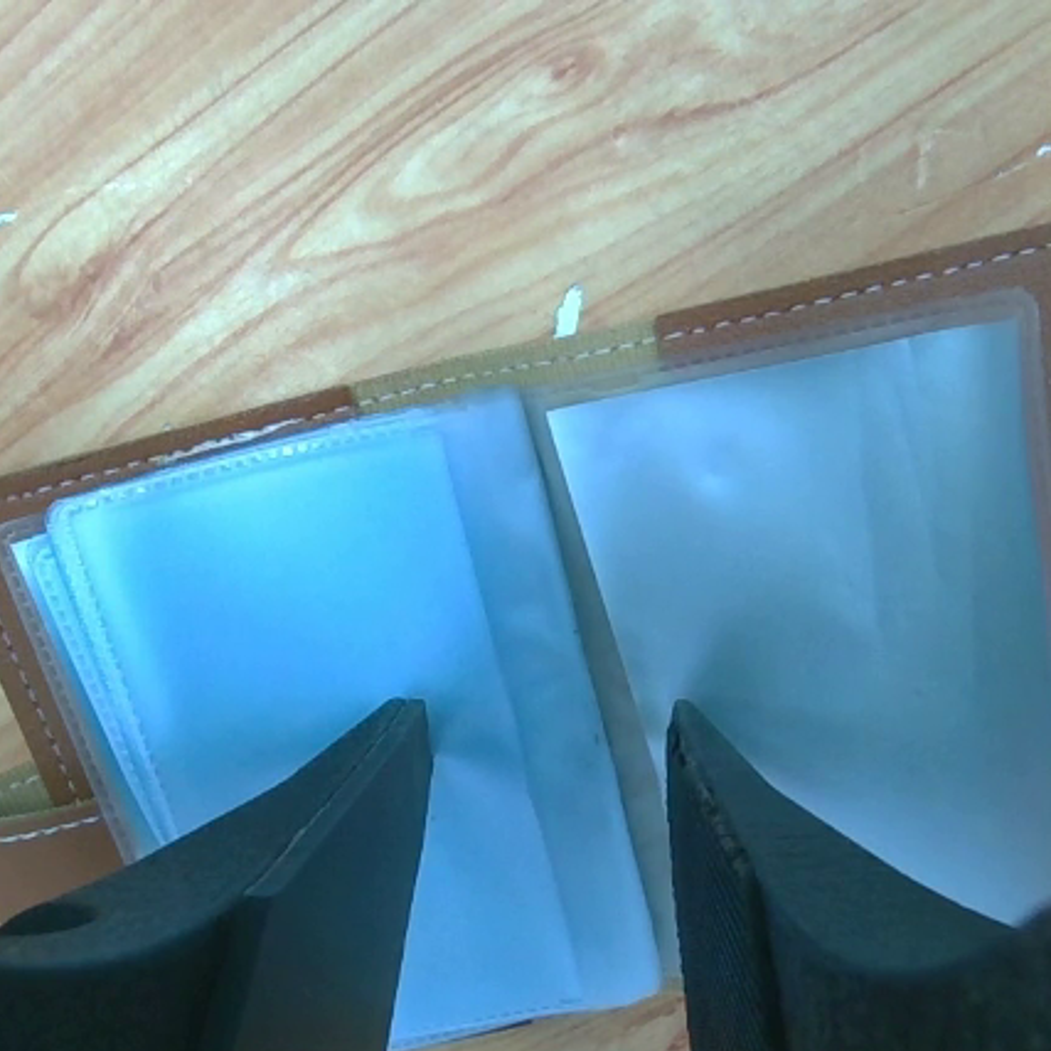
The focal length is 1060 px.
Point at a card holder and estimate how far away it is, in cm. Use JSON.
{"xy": [786, 505], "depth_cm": 14.1}
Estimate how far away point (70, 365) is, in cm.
14.2
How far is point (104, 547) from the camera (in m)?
0.134
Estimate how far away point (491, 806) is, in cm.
15.2
